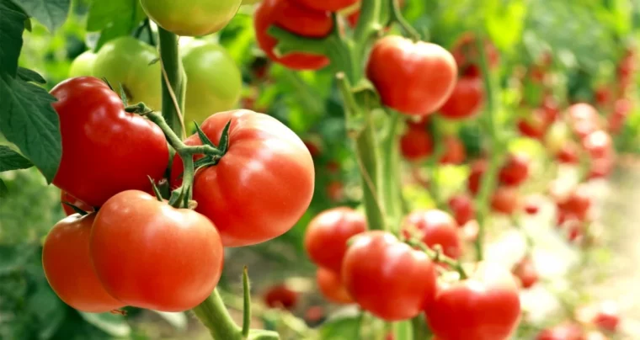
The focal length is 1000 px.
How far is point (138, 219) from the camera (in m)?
0.502
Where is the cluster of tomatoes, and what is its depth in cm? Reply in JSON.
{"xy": [146, 223], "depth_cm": 50.2}
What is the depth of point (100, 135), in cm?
52.8
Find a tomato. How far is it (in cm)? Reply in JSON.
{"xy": [252, 178], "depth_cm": 53.4}
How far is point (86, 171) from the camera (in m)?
0.528
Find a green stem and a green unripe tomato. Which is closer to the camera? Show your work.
Green stem: at (173, 81), depth ≈ 59.5 cm
Green unripe tomato: at (209, 80), depth ≈ 66.1 cm
Comparison: 59.5 < 66.1
Closer to the camera: green stem
